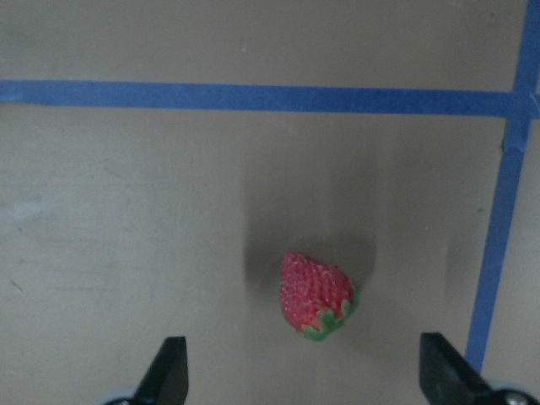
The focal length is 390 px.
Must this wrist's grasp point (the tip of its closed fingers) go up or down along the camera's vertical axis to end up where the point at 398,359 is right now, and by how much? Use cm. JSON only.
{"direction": "down", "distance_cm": 2.2}

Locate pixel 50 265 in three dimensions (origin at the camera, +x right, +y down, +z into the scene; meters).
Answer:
(-0.104, 0.029, 0.184)

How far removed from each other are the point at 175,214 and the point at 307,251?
0.209ft

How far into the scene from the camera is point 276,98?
16.7 centimetres

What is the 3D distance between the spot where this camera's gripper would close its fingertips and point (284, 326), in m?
0.04

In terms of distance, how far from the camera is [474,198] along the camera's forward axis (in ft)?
0.59

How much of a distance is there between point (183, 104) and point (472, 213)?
0.459 feet

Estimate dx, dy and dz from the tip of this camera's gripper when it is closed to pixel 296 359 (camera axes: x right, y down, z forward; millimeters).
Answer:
(1, 22, 40)

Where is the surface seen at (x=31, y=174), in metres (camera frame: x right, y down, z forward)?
(-0.106, -0.013, 0.173)

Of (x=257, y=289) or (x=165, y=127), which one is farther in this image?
(x=257, y=289)

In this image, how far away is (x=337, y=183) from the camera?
177mm

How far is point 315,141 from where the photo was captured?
0.17m

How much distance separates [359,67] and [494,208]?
0.299ft

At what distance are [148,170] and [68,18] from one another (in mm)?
67

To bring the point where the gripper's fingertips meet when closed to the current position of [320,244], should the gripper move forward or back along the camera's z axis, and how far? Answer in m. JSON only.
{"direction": "forward", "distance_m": 0.025}

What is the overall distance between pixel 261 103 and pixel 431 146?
0.08 m

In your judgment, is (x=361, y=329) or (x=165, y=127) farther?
(x=361, y=329)

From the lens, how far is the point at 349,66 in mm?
164

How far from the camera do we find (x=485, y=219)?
183 millimetres

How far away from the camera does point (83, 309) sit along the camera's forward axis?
0.623 feet

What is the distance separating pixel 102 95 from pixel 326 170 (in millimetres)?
101

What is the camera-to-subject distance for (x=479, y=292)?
0.632ft

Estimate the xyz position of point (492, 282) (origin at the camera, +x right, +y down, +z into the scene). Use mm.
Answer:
(108, 38, 191)

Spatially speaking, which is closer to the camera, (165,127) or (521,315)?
(165,127)

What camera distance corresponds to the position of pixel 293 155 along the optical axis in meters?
0.17
